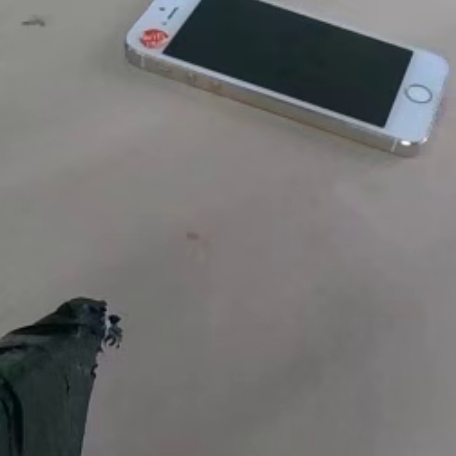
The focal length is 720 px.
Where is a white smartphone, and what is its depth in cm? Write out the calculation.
Position in the image: (339, 80)
Edge pixels: (146, 14), (436, 110)
Size in pixels = √((436 - 146)² + (110 - 14)²) = 305 px
True size ≈ 11.0 cm
Depth = focal length · true size / size in pixels = 720 · 11.0 / 305 = 26.0 cm
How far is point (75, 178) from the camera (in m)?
0.22
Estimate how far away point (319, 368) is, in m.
0.19
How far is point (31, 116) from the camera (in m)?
0.23
